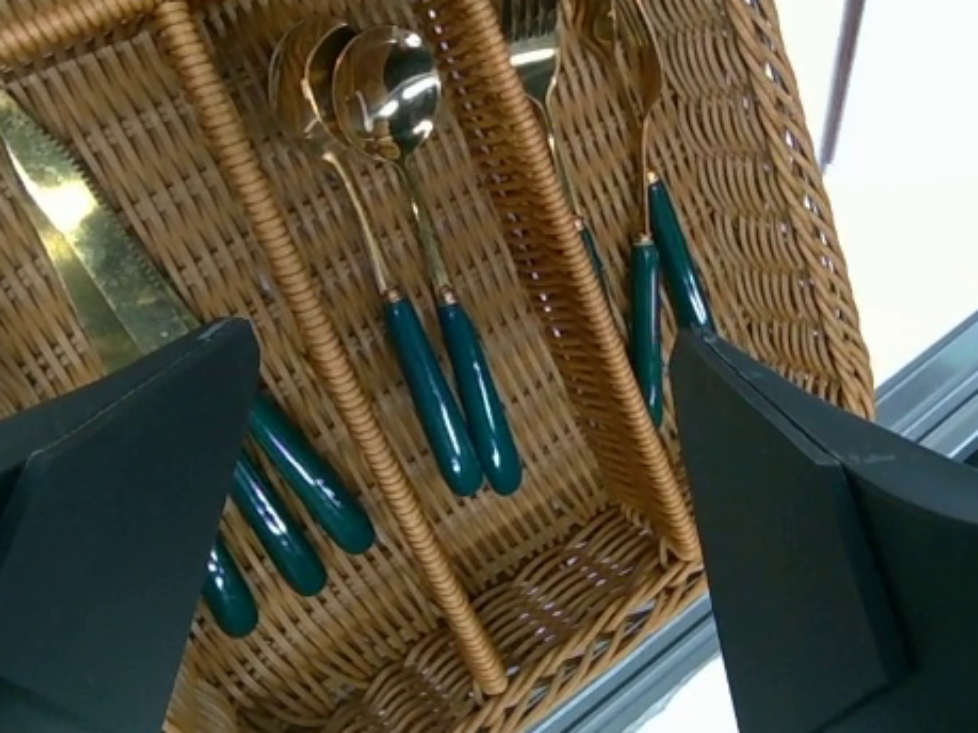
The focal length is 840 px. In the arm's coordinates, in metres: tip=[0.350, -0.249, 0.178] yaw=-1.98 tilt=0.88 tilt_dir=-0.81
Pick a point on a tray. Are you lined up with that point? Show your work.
Tray: at (768, 156)
Going straight down, the gripper lands at: (317, 272)
Error right in the picture ≈ 0.172 m
Error up in the picture ≈ 0.036 m
Picture right, in the arm's axes = (cos(yaw), sin(yaw)) = (cos(-1.98), sin(-1.98)) = (-0.398, -0.917)
Picture up, in the arm's axes = (-sin(yaw), cos(yaw)) = (0.917, -0.398)
Move = error right × picture right + error up × picture up = 0.172 × (-0.398, -0.917) + 0.036 × (0.917, -0.398) = (-0.035, -0.172) m
Goal = tip + move = (0.350, -0.249) + (-0.035, -0.172) = (0.315, -0.421) m
Distance to move = √((-0.035)² + (-0.172)²) = 0.176 m
Lined up (within 0.02 m)? 0.176 ≥ 0.02, so no
